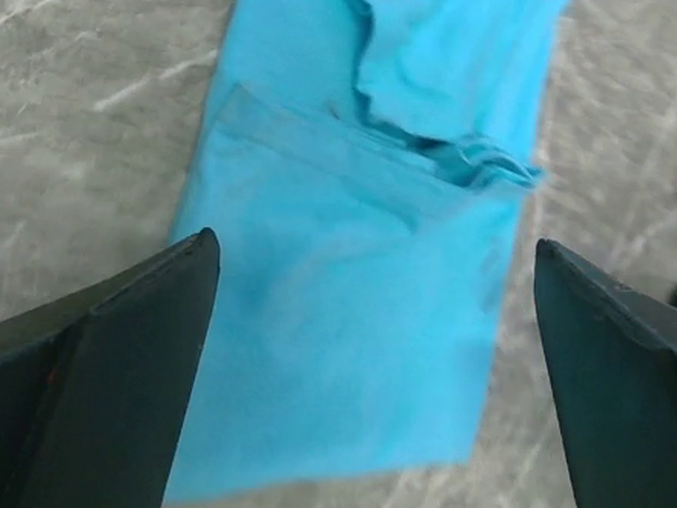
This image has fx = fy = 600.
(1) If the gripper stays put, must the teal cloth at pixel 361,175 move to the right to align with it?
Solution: yes
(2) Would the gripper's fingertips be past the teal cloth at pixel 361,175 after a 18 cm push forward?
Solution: yes
